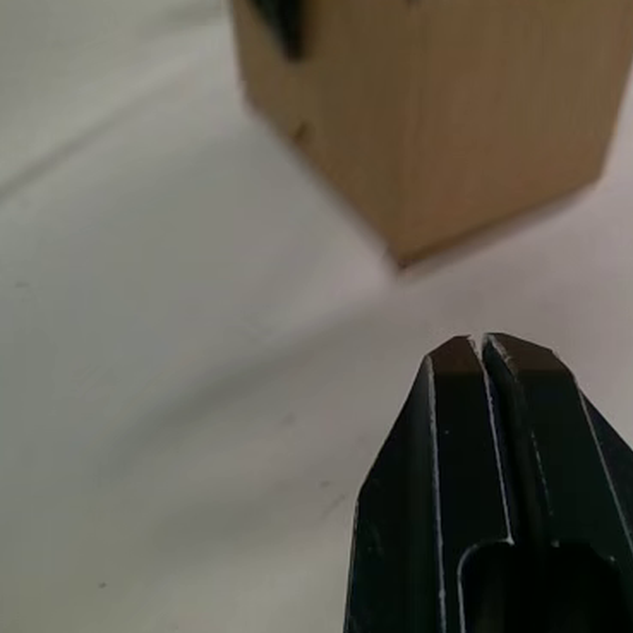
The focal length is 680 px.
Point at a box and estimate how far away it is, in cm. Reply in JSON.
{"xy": [438, 57], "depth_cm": 13.8}
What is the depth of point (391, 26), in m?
0.136
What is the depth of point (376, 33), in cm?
14.2
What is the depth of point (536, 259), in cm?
18.3
